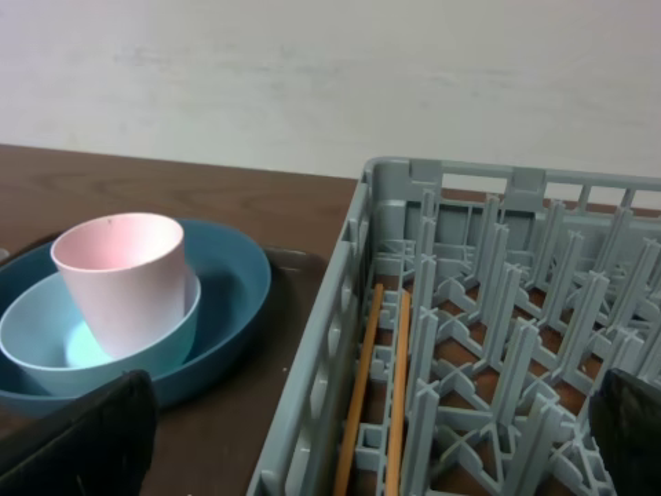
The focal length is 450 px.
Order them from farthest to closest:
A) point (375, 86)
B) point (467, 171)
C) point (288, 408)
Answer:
point (375, 86)
point (467, 171)
point (288, 408)

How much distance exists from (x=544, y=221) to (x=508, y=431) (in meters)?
0.222

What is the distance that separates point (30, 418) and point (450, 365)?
25.0 centimetres

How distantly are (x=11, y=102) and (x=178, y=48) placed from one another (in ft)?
0.966

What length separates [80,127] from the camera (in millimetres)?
687

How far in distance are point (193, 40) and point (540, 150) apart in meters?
0.462

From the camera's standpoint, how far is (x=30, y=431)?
0.070 m

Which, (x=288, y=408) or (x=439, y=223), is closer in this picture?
(x=288, y=408)

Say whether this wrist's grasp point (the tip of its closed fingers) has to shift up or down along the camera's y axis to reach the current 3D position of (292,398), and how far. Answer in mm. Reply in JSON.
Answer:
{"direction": "down", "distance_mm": 26}

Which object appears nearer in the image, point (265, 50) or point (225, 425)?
point (225, 425)

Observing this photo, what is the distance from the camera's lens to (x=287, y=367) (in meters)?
0.321

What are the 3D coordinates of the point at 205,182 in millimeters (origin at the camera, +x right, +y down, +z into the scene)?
(-164, -87, 610)

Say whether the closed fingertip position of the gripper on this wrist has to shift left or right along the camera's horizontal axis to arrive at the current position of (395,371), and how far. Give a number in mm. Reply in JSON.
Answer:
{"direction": "right", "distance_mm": 36}

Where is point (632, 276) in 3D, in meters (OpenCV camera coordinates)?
(0.241, 0.023, 0.335)

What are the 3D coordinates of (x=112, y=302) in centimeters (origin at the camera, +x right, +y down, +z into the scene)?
(-13.2, 3.3, 28.2)

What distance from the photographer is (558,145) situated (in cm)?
53.4

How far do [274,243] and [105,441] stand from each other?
0.396 metres

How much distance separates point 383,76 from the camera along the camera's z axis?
0.546 meters

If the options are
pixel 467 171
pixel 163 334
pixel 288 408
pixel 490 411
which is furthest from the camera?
pixel 467 171

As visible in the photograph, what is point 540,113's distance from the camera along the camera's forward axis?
1.710 feet

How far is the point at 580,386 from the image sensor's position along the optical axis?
0.292 meters

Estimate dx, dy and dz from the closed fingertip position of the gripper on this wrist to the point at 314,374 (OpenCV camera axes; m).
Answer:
(-0.014, 0.021, 0.103)

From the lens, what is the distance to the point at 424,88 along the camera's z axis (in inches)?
21.29

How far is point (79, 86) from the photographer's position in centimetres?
65.3

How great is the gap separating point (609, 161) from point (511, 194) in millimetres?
228

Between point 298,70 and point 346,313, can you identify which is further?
point 298,70

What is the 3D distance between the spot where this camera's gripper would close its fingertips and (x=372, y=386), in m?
0.212
